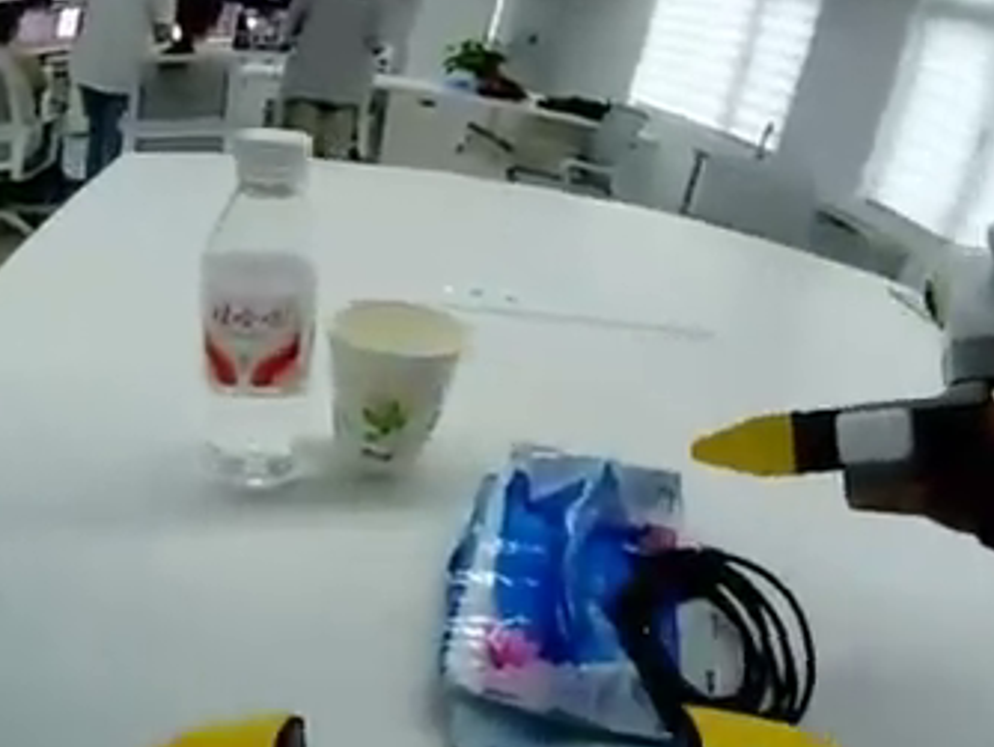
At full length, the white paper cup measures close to 3.5 inches.
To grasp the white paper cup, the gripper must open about 2.3 inches.
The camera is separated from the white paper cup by 12.3 inches.
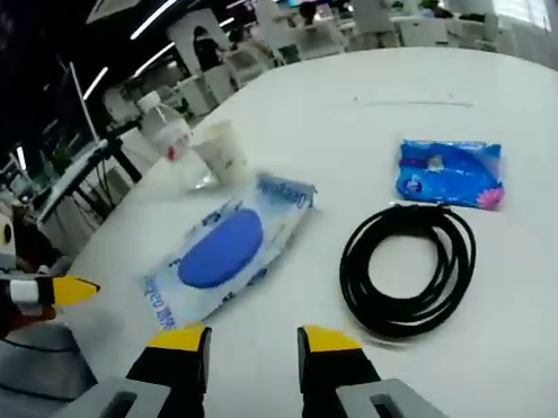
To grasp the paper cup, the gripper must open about 2.1 inches.
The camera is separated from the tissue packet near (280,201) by 10.1 inches.
